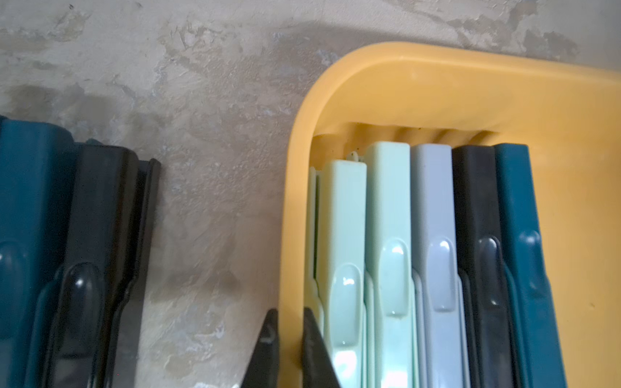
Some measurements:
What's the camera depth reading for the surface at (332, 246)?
12.0cm
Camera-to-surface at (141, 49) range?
14.0cm
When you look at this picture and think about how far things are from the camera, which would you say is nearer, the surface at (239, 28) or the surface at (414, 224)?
the surface at (414, 224)
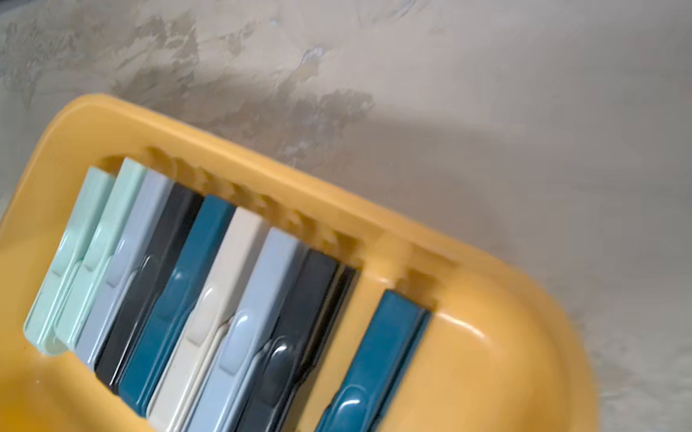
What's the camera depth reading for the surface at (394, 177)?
26.0cm
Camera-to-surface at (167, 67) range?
34.9cm
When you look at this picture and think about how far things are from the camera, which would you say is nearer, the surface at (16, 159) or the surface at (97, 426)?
the surface at (97, 426)
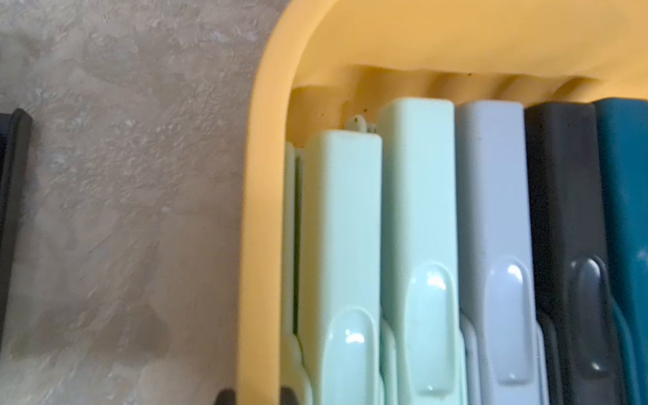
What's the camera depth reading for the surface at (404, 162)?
13.0cm
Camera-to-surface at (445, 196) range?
13.2cm
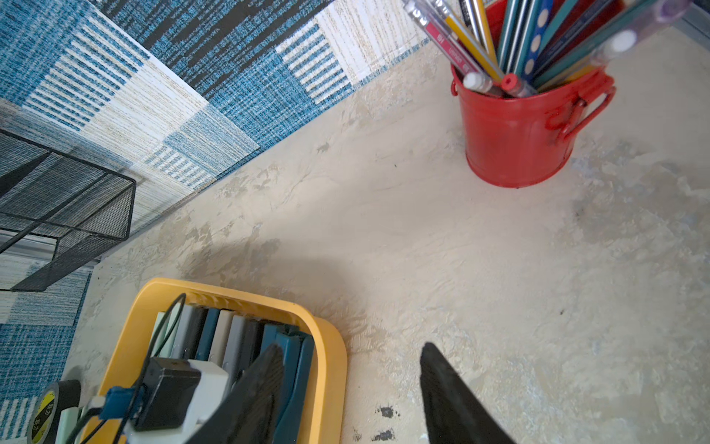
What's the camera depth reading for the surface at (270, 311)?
30.3cm
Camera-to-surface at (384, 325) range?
26.0cm
